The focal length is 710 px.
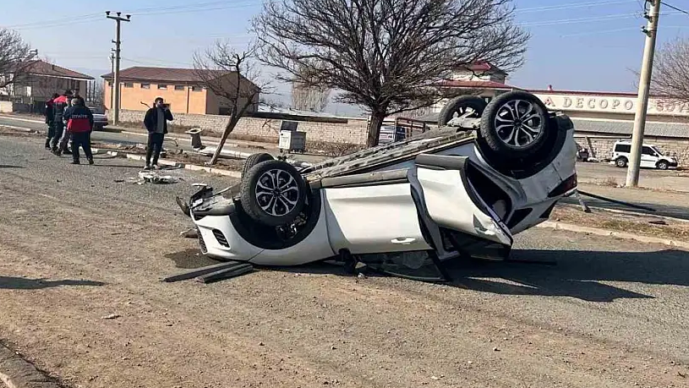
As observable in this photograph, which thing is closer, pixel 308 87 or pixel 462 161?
pixel 462 161

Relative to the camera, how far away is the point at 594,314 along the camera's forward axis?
5.79 meters

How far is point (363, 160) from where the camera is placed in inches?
271

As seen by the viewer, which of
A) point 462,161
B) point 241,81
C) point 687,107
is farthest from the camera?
point 687,107

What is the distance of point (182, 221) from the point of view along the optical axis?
30.7 ft

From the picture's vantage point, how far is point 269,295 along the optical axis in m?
5.92

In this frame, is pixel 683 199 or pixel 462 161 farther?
pixel 683 199

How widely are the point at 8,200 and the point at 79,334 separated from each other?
6.50 m

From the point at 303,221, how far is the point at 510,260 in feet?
7.79

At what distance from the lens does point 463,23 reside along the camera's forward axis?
44.7 ft

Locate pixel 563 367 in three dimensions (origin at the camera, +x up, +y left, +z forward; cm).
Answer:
(-109, -137, 454)

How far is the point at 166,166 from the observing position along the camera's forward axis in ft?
56.1

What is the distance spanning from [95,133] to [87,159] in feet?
62.0

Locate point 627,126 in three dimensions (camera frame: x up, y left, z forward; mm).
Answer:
(4518, -18974, 49445)

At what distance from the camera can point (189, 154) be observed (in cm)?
2199

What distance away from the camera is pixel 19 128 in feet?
98.1

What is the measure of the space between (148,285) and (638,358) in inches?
152

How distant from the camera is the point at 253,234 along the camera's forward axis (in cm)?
673

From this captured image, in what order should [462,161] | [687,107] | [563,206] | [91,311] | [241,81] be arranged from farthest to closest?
[687,107]
[241,81]
[563,206]
[462,161]
[91,311]

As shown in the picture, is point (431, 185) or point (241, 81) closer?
point (431, 185)

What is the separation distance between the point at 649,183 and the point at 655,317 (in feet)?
63.2

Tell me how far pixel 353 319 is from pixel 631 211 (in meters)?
9.37

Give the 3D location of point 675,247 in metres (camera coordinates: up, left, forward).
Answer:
(-0.68, -4.15, 9.25)
